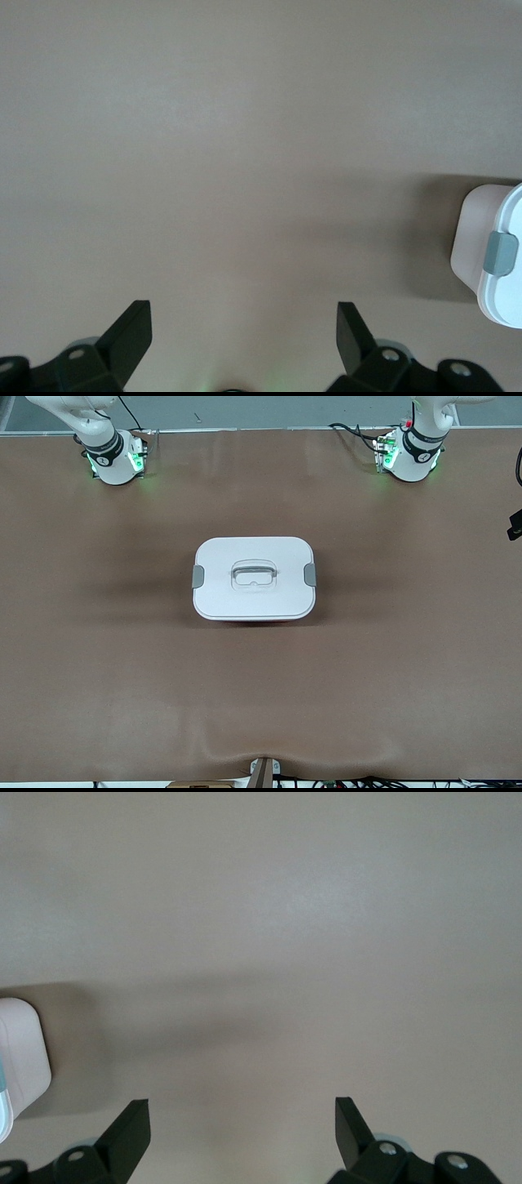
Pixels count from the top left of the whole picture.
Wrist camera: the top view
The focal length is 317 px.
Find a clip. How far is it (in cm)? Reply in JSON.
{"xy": [498, 254], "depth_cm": 46.6}
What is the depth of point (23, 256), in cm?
65.8
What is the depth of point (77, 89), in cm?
58.9
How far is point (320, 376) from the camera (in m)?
0.700
